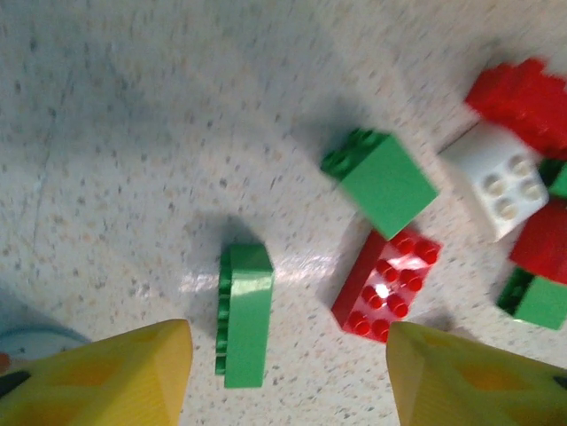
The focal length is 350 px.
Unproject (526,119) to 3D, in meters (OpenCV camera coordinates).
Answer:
(0.114, -0.044, 0.160)

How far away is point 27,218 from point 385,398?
0.232m

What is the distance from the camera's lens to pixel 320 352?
0.681 feet

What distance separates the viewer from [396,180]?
152 mm

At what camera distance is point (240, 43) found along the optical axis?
0.156 metres

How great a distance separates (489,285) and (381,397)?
10.0cm

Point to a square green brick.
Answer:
[385,181]

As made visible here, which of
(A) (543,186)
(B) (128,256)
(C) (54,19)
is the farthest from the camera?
(A) (543,186)

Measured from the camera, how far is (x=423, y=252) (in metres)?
0.177

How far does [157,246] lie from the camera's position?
17.4 cm

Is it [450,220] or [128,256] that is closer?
[128,256]

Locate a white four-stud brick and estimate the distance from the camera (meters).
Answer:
(496, 181), 0.172 meters

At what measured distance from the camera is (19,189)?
0.156 m

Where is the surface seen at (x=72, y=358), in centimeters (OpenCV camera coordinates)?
(-4.2, 2.9, 6.8)

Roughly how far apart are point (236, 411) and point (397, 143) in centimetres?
17.9

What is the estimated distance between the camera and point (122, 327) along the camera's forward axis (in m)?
0.182

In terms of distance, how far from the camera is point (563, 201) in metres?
0.193

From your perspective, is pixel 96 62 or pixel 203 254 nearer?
pixel 96 62

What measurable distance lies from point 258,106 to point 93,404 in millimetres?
138

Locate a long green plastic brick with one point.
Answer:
(245, 315)

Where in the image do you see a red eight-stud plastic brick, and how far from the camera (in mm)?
(387, 283), 181 mm
